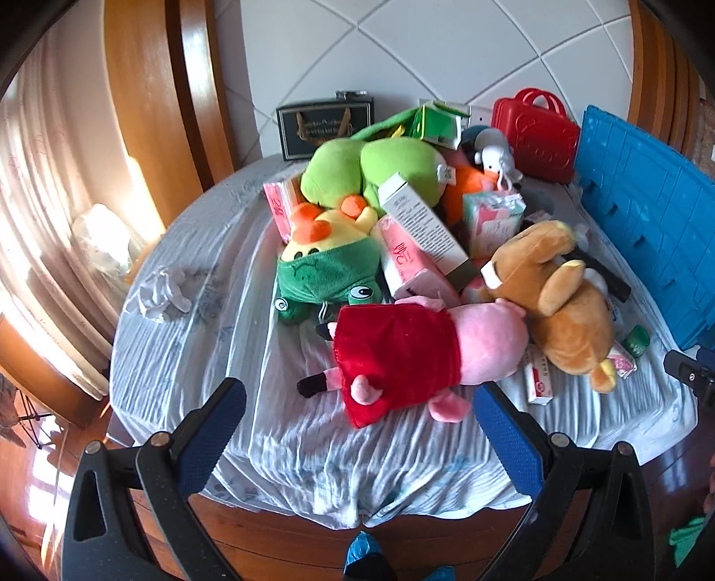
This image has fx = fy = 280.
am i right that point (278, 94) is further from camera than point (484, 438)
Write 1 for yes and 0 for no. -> 1
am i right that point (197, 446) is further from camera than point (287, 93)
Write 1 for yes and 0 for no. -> 0
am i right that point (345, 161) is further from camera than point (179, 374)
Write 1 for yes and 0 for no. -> 1
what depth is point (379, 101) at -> 61.1cm
